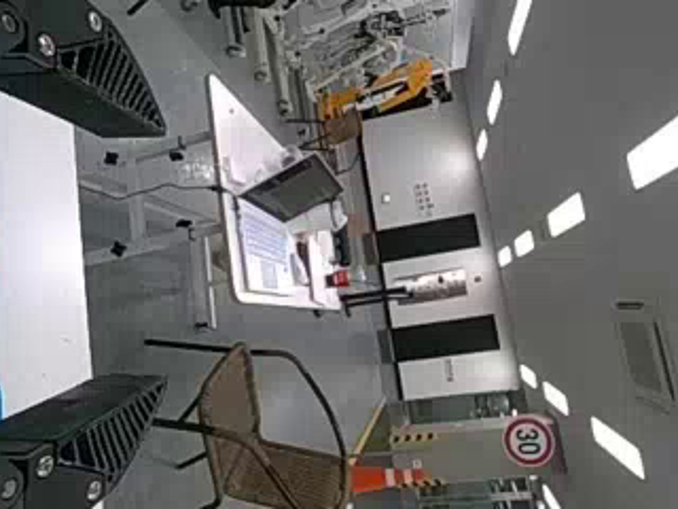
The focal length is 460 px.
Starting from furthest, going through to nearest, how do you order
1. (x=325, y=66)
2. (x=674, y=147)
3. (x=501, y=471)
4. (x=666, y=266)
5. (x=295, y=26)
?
(x=501, y=471) > (x=325, y=66) > (x=295, y=26) > (x=666, y=266) > (x=674, y=147)

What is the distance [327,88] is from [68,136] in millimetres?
6216

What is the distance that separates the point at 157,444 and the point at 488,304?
7793mm

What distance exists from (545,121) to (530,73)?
26.43 inches

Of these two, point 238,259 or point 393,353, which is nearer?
point 238,259

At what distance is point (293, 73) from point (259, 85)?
136.2 centimetres

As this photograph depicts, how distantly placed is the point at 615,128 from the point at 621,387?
95.20 inches

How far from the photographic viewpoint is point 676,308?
320.9 cm

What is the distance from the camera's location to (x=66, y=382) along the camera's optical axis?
0.475 meters

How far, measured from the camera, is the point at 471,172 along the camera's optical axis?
8.358m

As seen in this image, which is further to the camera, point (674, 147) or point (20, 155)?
point (674, 147)

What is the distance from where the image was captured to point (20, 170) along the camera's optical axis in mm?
462

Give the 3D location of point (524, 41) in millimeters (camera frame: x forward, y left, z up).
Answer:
(5423, -2182, 2515)

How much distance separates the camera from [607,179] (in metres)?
3.951

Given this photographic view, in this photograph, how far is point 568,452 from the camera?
672.3 centimetres

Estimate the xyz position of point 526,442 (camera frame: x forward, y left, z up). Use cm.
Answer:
(436.0, -176.5, -177.0)

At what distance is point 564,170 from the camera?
494.3cm

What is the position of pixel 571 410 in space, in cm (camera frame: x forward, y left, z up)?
(625.2, -313.0, -210.6)

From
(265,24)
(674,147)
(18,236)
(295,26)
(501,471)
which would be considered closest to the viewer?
(18,236)

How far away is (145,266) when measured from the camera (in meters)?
1.918

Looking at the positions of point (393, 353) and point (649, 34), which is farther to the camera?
point (393, 353)

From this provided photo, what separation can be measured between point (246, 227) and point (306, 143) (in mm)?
4120

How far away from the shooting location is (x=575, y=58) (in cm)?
416.4
